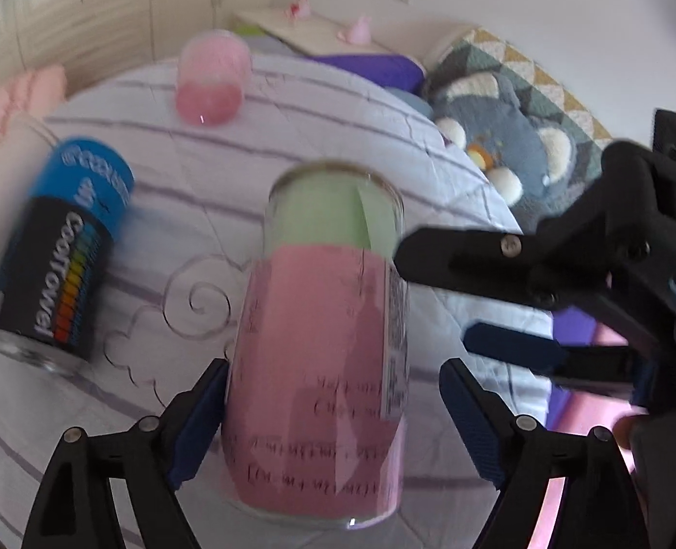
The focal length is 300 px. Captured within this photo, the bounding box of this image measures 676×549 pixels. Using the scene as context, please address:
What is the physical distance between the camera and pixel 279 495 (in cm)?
6.6

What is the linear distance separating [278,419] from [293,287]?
4.1 cm

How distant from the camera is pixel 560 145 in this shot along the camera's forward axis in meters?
0.51

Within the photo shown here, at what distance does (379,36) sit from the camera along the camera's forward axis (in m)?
0.98

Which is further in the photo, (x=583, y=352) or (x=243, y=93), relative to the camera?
(x=243, y=93)

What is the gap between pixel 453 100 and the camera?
2.043 ft

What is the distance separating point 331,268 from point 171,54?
199.4cm

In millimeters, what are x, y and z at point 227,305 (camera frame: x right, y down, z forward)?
(-55, 15, 142)

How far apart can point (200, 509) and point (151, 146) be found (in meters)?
0.23

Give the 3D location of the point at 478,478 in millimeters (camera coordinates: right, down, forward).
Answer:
(79, 113, 125)

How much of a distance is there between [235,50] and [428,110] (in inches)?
24.27

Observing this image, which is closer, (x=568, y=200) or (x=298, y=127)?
(x=298, y=127)

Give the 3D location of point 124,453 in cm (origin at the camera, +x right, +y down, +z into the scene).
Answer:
(-5.6, 4.6, 5.2)

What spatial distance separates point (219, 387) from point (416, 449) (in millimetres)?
101

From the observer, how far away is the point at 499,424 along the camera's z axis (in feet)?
0.22

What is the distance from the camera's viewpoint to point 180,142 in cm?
18.6

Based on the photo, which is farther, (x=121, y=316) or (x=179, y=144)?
(x=179, y=144)

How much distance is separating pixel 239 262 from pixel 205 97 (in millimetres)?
133

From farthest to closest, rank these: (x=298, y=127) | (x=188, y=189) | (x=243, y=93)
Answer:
(x=298, y=127)
(x=243, y=93)
(x=188, y=189)

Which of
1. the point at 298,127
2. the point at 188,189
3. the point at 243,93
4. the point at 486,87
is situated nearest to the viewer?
the point at 188,189

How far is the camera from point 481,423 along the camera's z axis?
74 millimetres

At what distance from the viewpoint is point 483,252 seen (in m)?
0.07

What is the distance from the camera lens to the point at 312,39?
91.3cm
